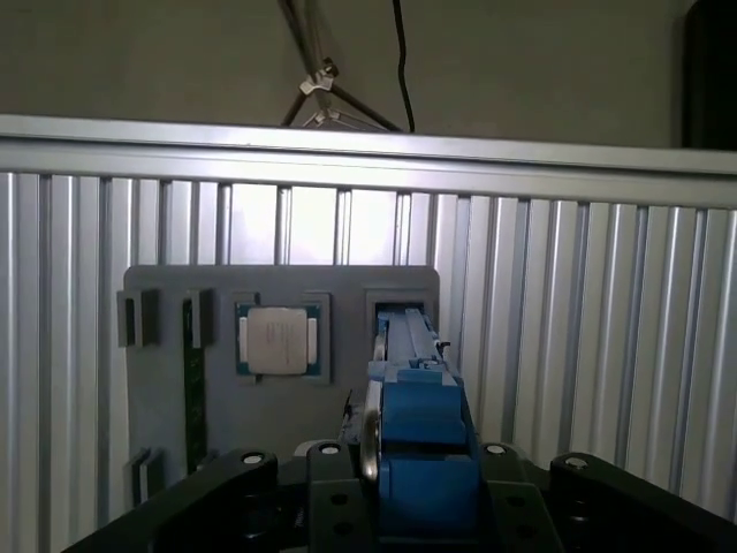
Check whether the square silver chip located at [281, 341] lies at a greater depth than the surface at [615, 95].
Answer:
No
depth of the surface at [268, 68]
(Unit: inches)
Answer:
Around 43.0 inches.
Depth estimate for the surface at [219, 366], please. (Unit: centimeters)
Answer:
About 29.4 centimeters.
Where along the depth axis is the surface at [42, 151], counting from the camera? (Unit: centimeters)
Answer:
29.5 centimeters from the camera.
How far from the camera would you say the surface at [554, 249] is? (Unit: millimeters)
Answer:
Roughly 303 millimeters.
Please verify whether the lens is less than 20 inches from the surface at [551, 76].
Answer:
No
